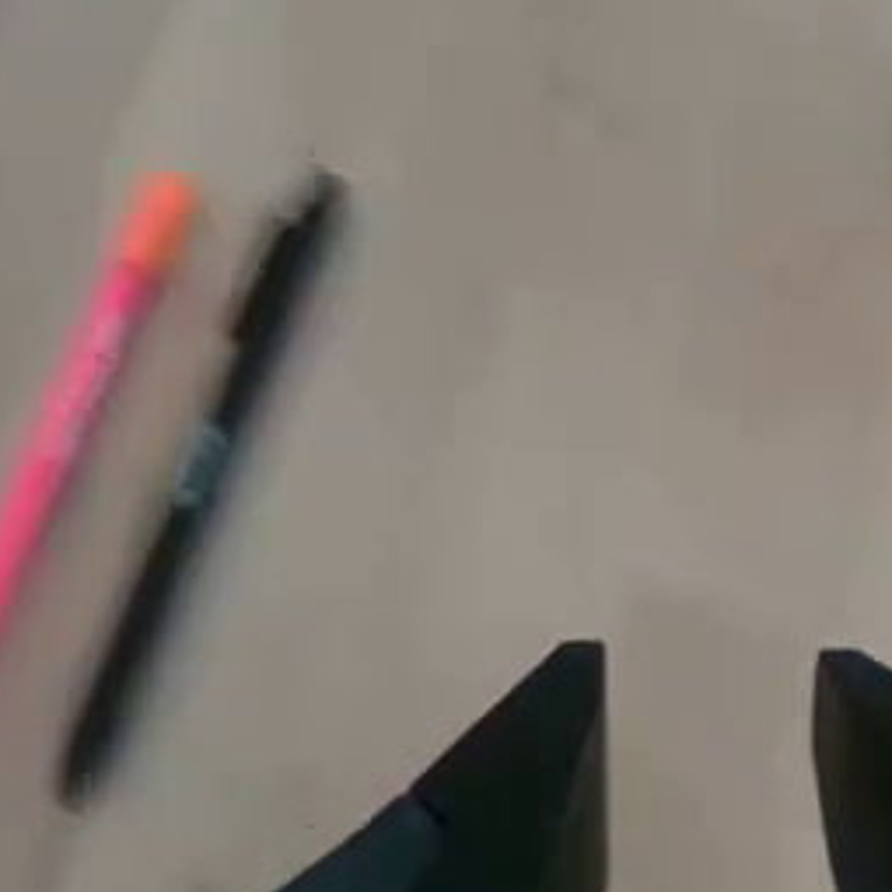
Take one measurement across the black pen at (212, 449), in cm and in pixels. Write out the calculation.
Actual size ≈ 14.9 cm
Endpoints: (69, 806), (324, 174)
Apparent size = √((324 - 69)² + (806 - 174)²) = 682 px
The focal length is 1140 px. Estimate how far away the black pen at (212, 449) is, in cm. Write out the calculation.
Depth = focal length · actual size / apparent size = 1140 · 14.9 / 682 = 24.9 cm
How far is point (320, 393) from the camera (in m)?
0.254
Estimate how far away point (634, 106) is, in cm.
27.7
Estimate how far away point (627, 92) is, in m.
0.278
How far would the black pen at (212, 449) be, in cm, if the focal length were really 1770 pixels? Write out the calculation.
Depth = focal length · actual size / apparent size = 1770 · 14.9 / 682 = 38.7 cm
